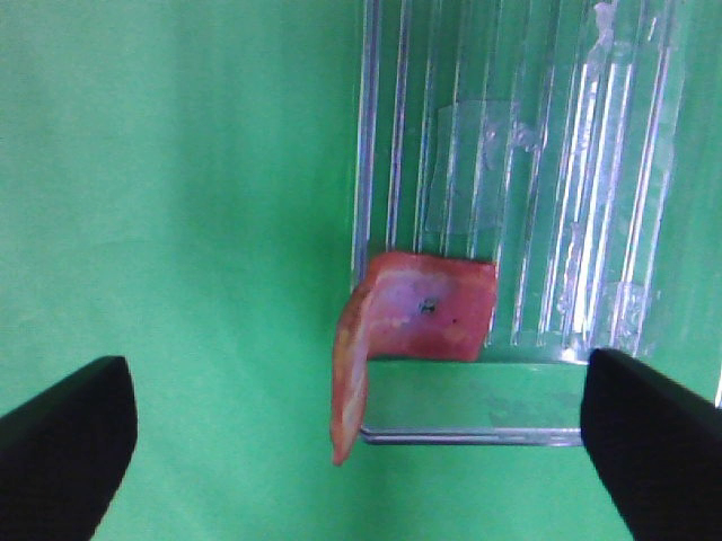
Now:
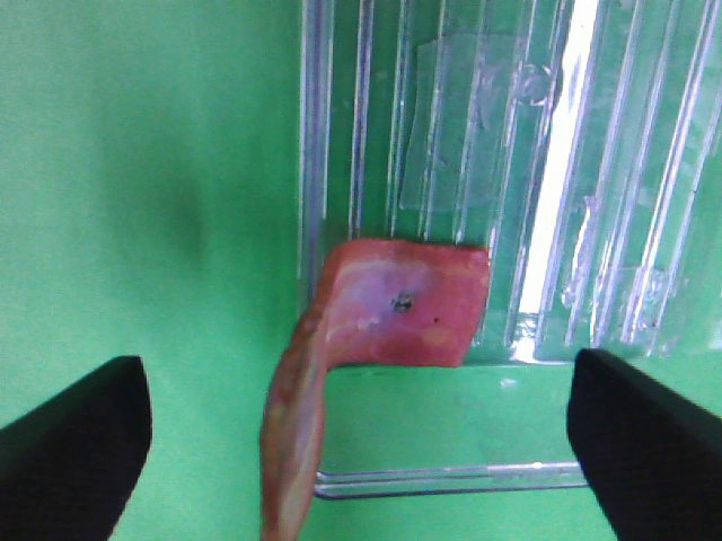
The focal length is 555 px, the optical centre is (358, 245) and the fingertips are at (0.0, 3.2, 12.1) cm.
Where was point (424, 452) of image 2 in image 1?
[445, 417]
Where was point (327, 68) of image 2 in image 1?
[372, 124]
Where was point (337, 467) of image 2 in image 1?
[377, 423]
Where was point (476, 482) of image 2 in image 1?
[485, 438]
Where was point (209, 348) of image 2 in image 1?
[276, 341]
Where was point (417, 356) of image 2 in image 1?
[440, 351]
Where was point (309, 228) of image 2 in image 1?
[356, 245]
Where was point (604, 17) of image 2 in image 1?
[576, 87]
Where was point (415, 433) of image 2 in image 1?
[438, 405]
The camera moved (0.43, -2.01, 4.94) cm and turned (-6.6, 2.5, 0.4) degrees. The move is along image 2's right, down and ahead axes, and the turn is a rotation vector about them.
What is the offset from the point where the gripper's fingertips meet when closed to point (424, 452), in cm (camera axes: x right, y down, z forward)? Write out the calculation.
Same point in image 1: (445, 417)
Lens distortion: small
Corrected for the turn = (445, 417) rotated by (6.6, -2.5, -0.4) degrees = (419, 348)
Parallax in y = 348 - 452 = -104 px
Pixels from centre = 348 - 245 = 103 px
Depth = (focal length · move down - pixels from centre · move ahead) / parallax = (555 · (-2.01) - 103 · 4.94) / (-104) = (-1115.55 - 508.82) / (-104) = -1624.37 / (-104) = 15.6 cm
Right of the camera = (x - centre x) · depth / focal length = (424 - 358) · 15.6 / 555 = 1.9 cm
Down from the camera = (y - centre y) · depth / focal length = (452 - 245) · 15.6 / 555 = 5.8 cm
From the fingertips = (right, down, depth) - fingertips = (1.9, 5.8, 15.6) - (0.0, 3.2, 12.1) = (1.9, 2.6, 3.5) cm
Between the fingers? no
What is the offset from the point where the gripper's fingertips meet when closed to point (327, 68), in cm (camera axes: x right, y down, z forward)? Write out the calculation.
Same point in image 1: (372, 124)
Lens distortion: small
Corrected for the turn = (372, 124) rotated by (6.6, -2.5, -0.4) degrees = (347, 55)
Parallax in x = 347 - 327 = 20 px
Pixels from centre = 347 - 358 = -11 px
Depth = (focal length · move right - pixels from centre · move ahead) / parallax = (555 · 0.43 - (-11) · 4.94) / 20 = (238.65 - (-54.34)) / 20 = 292.99 / 20 = 14.6 cm
Right of the camera = (x - centre x) · depth / focal length = (327 - 358) · 14.6 / 555 = -0.8 cm
Down from the camera = (y - centre y) · depth / focal length = (68 - 245) · 14.6 / 555 = -4.7 cm
From the fingertips = (right, down, depth) - fingertips = (-0.8, -4.7, 14.6) - (0.0, 3.2, 12.1) = (-0.8, -7.9, 2.5) cm
Between the fingers? no
